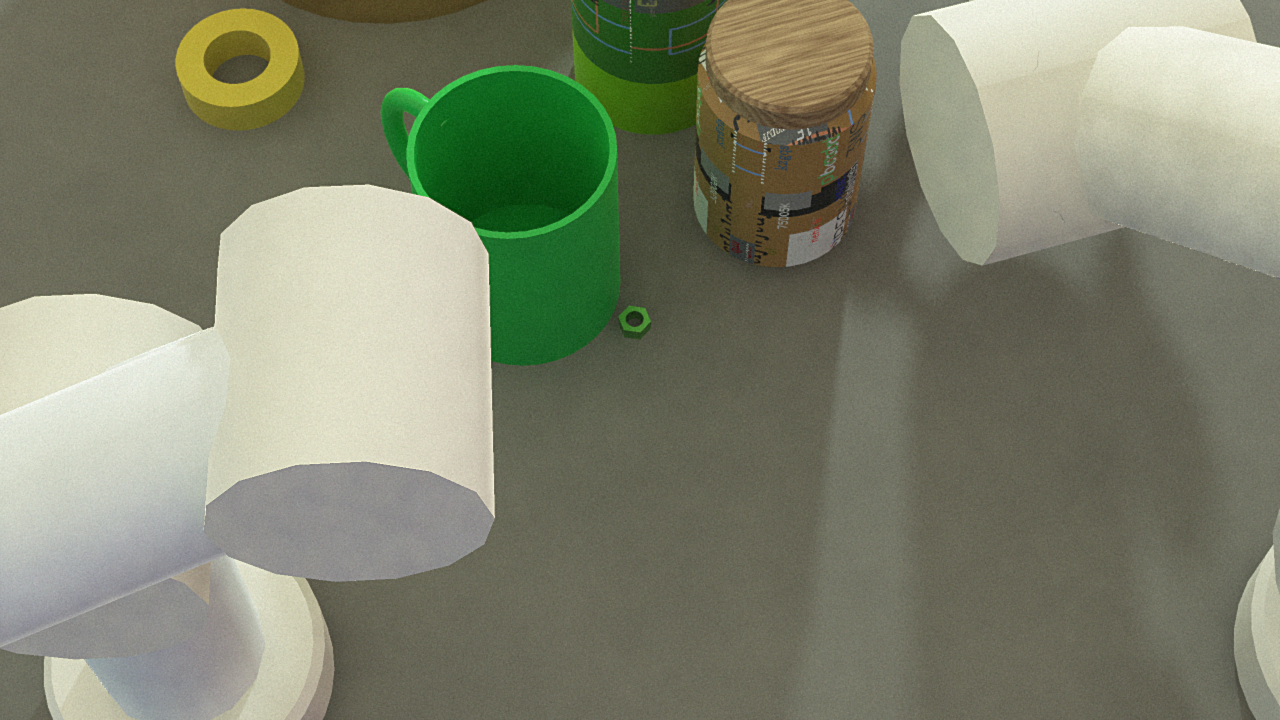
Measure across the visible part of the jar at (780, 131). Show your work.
Actual span ≈ 7.3 cm
Edge pixels: (696, 129), (867, 135)
Span in the image = √((867 - 696)² + (135 - 129)²) = 171 px
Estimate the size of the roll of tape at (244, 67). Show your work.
Actual span ≈ 5.7 cm
Edge pixels: (181, 84), (299, 54)
Span in the image = √((299 - 181)² + (84 - 54)²) = 122 px
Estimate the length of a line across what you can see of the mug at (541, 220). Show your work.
Actual span ≈ 13.1 cm
Edge pixels: (471, 73), (596, 335)
Span in the image = √((596 - 471)² + (335 - 73)²) = 290 px
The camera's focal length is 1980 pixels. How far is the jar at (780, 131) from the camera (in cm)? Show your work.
Depth = focal length × actual span / span in the image = 1980 × 7.3 / 171 = 84.5 cm
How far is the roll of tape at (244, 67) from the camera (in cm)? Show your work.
Depth = focal length × actual span / span in the image = 1980 × 5.7 / 122 = 92.5 cm
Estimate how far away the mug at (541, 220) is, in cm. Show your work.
Depth = focal length × actual span / span in the image = 1980 × 13.1 / 290 = 89.4 cm
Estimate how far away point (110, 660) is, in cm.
70.3
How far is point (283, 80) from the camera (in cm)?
93.7
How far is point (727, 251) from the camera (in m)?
0.904
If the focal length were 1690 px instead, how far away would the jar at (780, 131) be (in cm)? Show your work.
Depth = focal length × actual span / span in the image = 1690 × 7.3 / 171 = 72.1 cm
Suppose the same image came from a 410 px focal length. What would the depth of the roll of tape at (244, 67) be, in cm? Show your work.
Depth = focal length × actual span / span in the image = 410 × 5.7 / 122 = 19.2 cm
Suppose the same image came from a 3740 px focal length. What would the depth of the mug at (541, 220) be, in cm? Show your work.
Depth = focal length × actual span / span in the image = 3740 × 13.1 / 290 = 168.9 cm
